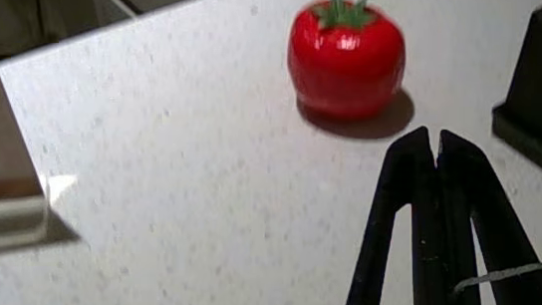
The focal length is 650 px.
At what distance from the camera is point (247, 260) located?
354 mm

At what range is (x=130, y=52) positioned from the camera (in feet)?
1.60

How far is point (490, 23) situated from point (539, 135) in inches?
6.35

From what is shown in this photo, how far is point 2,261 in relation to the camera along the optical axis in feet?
1.17

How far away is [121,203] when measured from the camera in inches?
15.12

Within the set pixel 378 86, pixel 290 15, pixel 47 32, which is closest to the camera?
pixel 378 86

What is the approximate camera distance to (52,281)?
1.139ft

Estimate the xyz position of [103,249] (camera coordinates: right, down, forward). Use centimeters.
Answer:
(-8.7, 5.2, 36.1)

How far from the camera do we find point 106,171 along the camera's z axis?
40.3cm

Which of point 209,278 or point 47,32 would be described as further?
point 47,32

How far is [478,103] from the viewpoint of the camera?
446mm

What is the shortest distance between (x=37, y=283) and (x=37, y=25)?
1.62 m

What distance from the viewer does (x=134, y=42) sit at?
49.8 cm

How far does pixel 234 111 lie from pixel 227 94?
0.02 m

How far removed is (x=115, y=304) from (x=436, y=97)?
0.833ft

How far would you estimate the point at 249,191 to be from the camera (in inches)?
15.34

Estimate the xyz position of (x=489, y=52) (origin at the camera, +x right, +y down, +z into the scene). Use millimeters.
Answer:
(171, -79, 490)

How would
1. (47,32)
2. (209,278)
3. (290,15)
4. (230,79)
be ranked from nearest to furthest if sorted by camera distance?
(209,278)
(230,79)
(290,15)
(47,32)

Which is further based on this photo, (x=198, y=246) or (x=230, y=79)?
(x=230, y=79)

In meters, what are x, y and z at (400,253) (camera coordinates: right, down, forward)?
(0.071, 0.055, 0.347)

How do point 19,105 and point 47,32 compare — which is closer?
point 19,105

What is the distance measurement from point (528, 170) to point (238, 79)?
20.7 cm

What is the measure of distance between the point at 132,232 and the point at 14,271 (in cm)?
6.0
